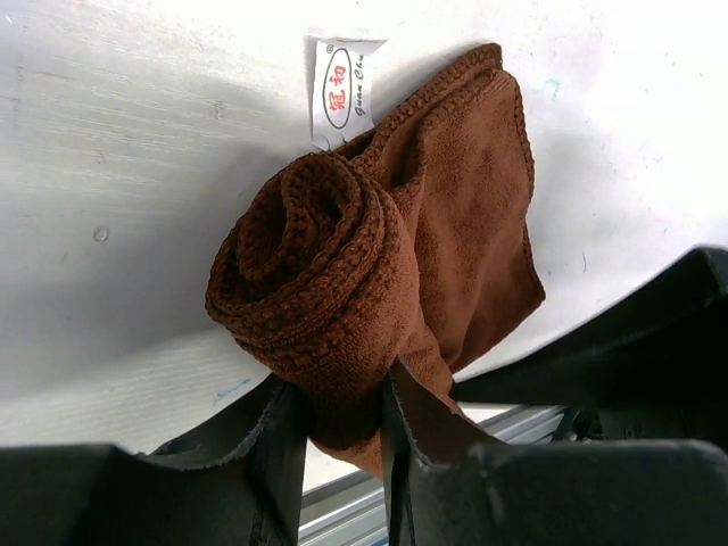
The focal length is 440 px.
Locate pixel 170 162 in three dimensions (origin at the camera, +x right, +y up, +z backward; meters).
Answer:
(-0.055, 0.031, -0.121)

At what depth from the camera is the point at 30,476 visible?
32 millimetres

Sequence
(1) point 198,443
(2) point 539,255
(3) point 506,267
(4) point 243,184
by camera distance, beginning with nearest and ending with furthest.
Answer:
1. (1) point 198,443
2. (4) point 243,184
3. (3) point 506,267
4. (2) point 539,255

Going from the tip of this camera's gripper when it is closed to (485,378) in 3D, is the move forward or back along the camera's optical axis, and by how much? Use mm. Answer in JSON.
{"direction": "forward", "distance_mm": 50}

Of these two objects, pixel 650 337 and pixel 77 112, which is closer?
pixel 77 112

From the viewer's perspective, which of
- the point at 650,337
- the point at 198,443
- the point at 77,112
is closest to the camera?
the point at 198,443

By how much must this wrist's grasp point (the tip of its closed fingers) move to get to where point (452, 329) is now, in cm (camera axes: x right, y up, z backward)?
(4.5, 0.0, -5.4)

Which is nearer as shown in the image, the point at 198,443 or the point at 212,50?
the point at 198,443

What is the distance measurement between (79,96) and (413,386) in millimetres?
104

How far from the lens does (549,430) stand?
1.455 feet

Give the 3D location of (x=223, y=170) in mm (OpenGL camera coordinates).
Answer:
(-44, 32, -131)

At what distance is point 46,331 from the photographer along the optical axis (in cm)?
12.2

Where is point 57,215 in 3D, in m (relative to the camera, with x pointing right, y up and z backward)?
(-0.079, 0.015, -0.111)

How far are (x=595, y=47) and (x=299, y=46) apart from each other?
158 millimetres

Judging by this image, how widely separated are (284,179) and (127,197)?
43 millimetres

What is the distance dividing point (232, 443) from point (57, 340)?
0.085 meters

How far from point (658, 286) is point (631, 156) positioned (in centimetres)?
16.0

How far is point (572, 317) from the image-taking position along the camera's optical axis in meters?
0.347

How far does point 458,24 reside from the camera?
15.7 cm

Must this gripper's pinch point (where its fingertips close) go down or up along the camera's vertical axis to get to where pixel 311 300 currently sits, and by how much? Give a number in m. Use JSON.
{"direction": "up", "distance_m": 0.019}

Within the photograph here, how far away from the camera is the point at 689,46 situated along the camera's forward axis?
0.264 m

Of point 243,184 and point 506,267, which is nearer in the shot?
point 243,184

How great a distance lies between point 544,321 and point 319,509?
0.644ft

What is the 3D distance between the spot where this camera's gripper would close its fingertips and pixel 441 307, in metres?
0.059

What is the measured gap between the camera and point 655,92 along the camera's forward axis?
265 mm

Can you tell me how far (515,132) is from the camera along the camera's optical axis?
0.601 ft

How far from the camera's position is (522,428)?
0.393 meters
